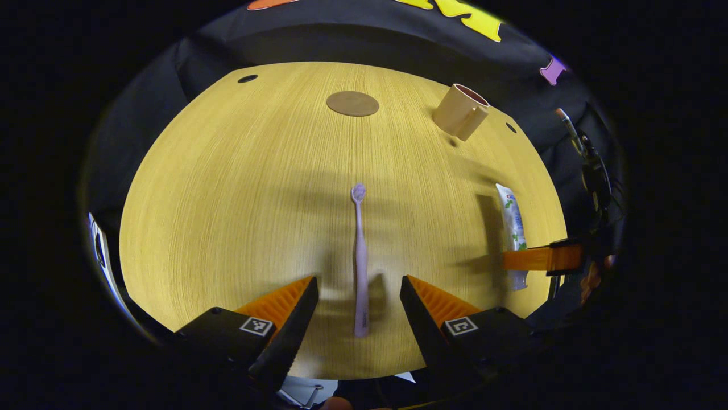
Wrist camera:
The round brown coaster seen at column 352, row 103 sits 261 millimeters from the camera.
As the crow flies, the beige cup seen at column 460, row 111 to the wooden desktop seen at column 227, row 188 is 360 millimeters.
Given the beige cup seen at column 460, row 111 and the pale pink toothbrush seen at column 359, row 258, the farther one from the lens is the beige cup.
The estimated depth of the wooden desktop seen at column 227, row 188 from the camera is 167 millimeters.
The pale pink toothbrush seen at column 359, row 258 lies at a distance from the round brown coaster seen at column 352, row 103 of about 272 millimeters.
